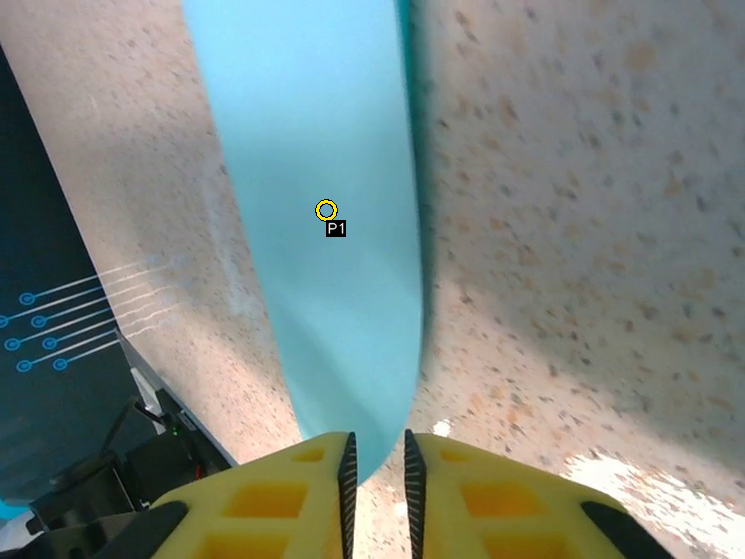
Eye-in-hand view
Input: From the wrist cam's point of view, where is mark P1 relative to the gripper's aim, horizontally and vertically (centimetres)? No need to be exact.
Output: left: 2cm and up: 3cm
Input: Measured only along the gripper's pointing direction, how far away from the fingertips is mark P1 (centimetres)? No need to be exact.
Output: 7cm
